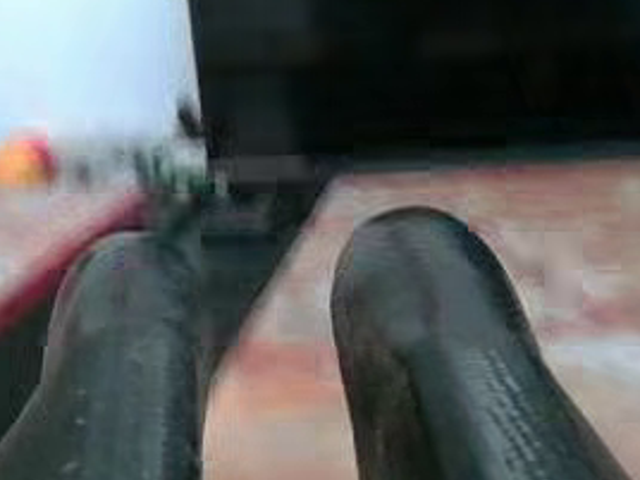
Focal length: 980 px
Query: Along the viewing direction, how far away is the spot at pixel 392,302, in centimeters? Round it. Just the number.
Result: 9
Query: What is the direct line distance between the spot at pixel 180,309 and the spot at pixel 392,302, in centimeters? Round it. Just the number.
Result: 2
Query: How far is the spot at pixel 287,282 from me, looking through this camera, in centimeters? Round it. Just the number.
Result: 72
Query: Give an estimate of the distance between the spot at pixel 357,354 and the spot at pixel 555,192. Report lengths in centimeters. Round it. Just the number.
Result: 89
